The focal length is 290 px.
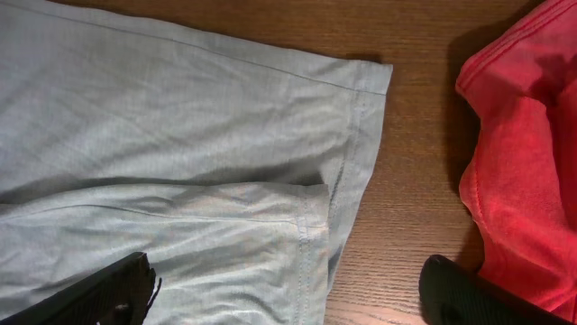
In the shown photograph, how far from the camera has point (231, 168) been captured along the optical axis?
206mm

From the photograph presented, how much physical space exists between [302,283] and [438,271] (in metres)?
0.138

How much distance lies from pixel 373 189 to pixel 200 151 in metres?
0.125

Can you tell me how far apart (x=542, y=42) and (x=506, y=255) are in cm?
13.9

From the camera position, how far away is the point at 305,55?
0.660 ft

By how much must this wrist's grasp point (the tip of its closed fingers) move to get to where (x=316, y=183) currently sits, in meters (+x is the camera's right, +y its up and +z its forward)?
(0.022, 0.019, 0.110)

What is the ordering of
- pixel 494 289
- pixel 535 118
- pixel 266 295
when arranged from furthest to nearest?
pixel 266 295 → pixel 535 118 → pixel 494 289

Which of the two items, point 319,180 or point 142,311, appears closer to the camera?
point 142,311

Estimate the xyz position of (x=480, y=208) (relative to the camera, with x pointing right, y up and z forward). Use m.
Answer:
(0.123, -0.029, 0.183)

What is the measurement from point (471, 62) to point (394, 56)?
0.047 m

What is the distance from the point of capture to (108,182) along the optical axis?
0.208 m

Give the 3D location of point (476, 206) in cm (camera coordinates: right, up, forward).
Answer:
(12.2, -2.9, 18.6)

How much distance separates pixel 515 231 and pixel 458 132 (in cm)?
7.1

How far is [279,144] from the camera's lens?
0.205 metres

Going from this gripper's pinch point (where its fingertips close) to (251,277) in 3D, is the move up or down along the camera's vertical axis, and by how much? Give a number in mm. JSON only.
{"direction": "down", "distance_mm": 48}

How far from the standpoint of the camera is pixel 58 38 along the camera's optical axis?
20.2cm

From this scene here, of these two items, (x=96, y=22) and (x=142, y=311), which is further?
(x=96, y=22)

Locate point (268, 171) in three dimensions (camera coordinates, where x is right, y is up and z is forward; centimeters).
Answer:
(-1.2, -0.7, 20.6)

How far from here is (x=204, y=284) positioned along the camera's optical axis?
209 mm

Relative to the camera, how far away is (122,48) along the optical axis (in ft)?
0.663

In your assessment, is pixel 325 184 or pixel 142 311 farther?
pixel 325 184

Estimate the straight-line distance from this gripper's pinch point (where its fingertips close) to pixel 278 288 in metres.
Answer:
0.126

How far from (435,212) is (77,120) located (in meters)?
0.262

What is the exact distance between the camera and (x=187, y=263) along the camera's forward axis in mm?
208

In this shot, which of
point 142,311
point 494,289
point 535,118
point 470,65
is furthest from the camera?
point 470,65

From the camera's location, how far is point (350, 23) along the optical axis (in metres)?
0.200

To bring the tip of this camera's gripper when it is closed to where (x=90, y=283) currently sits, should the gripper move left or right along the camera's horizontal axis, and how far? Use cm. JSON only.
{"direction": "left", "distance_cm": 4.7}
